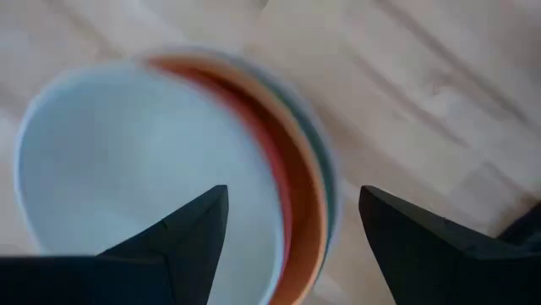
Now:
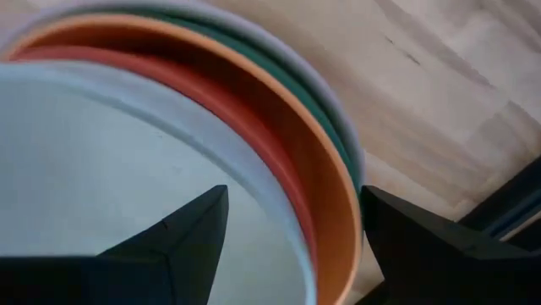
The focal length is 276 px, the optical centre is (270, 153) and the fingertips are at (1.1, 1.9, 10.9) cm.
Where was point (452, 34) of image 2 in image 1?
[427, 102]
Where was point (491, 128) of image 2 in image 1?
[472, 183]
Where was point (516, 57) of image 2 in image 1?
[484, 124]
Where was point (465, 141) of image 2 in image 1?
[448, 192]
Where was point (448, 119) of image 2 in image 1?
[433, 172]
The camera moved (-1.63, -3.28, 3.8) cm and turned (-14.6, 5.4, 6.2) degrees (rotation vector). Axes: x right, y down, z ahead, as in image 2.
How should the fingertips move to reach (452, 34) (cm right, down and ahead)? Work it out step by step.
In image 1: (427, 102)
Lens distortion: small
Corrected for the turn = (427, 102) rotated by (14.6, -5.4, -6.2) degrees = (396, 12)
Disparity in x = 396 − 452 = -56 px
Pixels from centre = 396 − 270 = 126 px
Depth = (focal length × move right − pixels from centre × move ahead) / disparity = (276 × (-1.63) − 126 × 3.8) / (-56) = (-449.88 − 478.8) / (-56) = -928.68 / (-56) = 16.6 cm
Right of the camera ≈ 11.1 cm
Down from the camera ≈ -7.3 cm
From the fingertips = (right, down, depth) − fingertips = (11.1, -7.3, 16.6) − (1.1, 1.9, 10.9) = (10.0, -9.2, 5.7) cm
If I closed now, would that point be between the fingertips? no
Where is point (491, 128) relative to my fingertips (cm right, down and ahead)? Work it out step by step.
In image 1: (472, 183)
Lens distortion: small
Corrected for the turn = (472, 183) rotated by (14.6, -5.4, -6.2) degrees = (435, 93)
Disparity in x = 435 − 491 = -56 px
Pixels from centre = 435 − 270 = 165 px
Depth = (focal length × move right − pixels from centre × move ahead) / disparity = (276 × (-1.63) − 165 × 3.8) / (-56) = (-449.88 − 627) / (-56) = -1076.88 / (-56) = 19.2 cm
Right of the camera ≈ 15.6 cm
Down from the camera ≈ -1.8 cm
From the fingertips = (right, down, depth) − fingertips = (15.6, -1.8, 19.2) − (1.1, 1.9, 10.9) = (14.5, -3.7, 8.3) cm
If I closed now, would that point be between the fingertips? no
